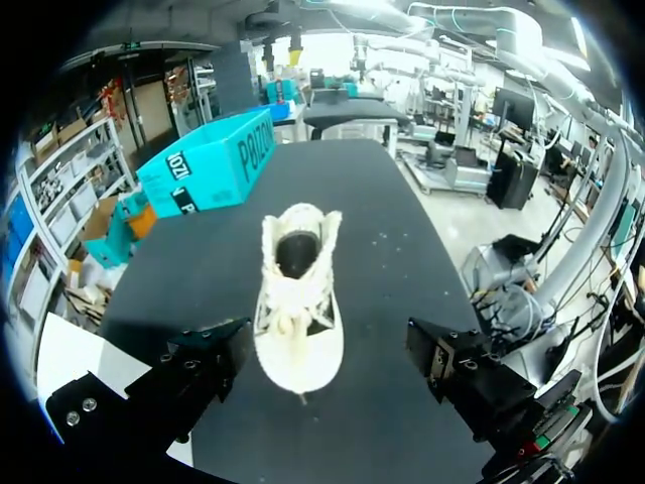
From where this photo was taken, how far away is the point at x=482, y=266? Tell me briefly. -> Maybe 85.3 centimeters.
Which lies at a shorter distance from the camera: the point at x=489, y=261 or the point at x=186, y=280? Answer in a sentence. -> The closer one is the point at x=186, y=280.
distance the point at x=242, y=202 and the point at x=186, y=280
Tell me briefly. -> Somewhere around 21.8 centimeters.
